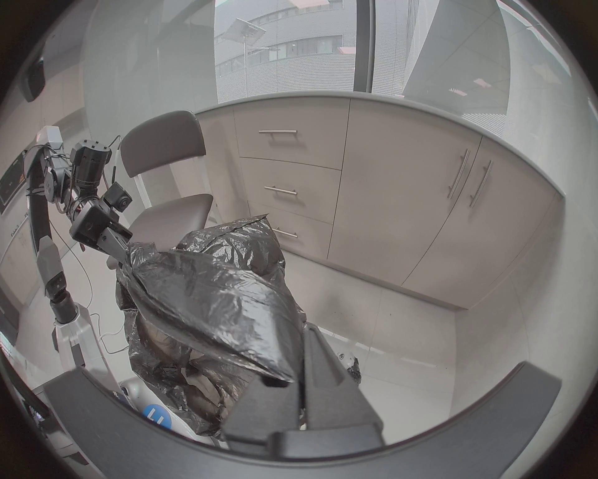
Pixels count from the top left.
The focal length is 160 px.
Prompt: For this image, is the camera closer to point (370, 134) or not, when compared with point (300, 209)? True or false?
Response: true

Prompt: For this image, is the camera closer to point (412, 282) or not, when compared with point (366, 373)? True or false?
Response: false

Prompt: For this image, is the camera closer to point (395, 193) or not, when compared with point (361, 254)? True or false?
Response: true

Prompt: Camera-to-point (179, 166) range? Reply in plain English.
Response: I'd say 91.0cm.

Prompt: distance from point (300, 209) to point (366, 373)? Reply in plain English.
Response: roughly 72.6cm

